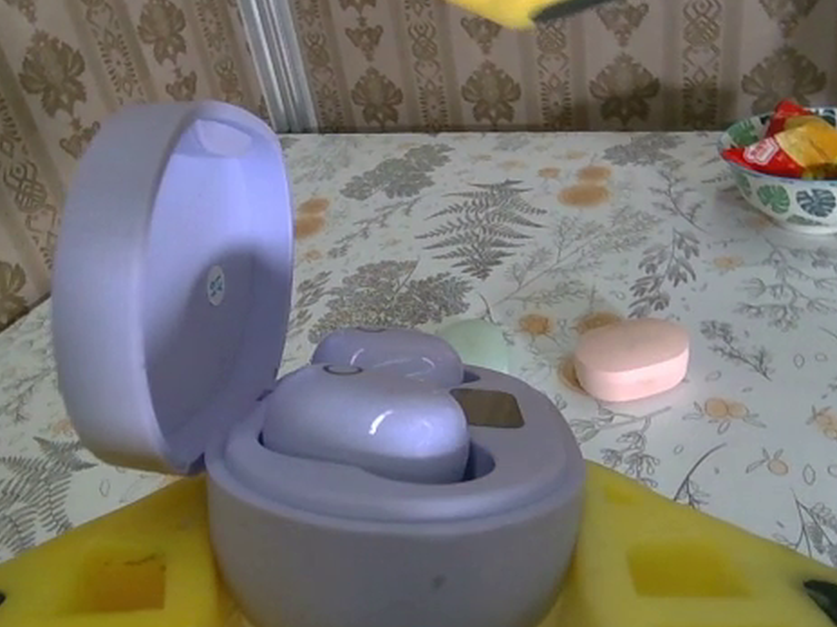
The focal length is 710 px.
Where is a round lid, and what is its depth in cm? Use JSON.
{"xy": [176, 241], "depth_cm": 8.0}
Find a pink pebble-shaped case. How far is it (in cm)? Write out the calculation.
Location: (633, 358)
Edge pixels: (576, 371), (689, 348)
Size in pixels = sqrt((689 - 576)^2 + (371 - 348)^2) = 115 px
Actual size ≈ 5.8 cm
Distance = focal length * actual size / size in pixels = 710 * 5.8 / 115 = 35.8 cm
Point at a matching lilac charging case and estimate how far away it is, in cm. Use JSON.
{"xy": [369, 573], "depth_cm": 5.7}
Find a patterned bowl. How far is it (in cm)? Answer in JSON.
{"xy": [803, 205], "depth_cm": 43.6}
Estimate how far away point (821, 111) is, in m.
0.50
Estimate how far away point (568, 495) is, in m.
0.06
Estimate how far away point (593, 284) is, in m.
0.46
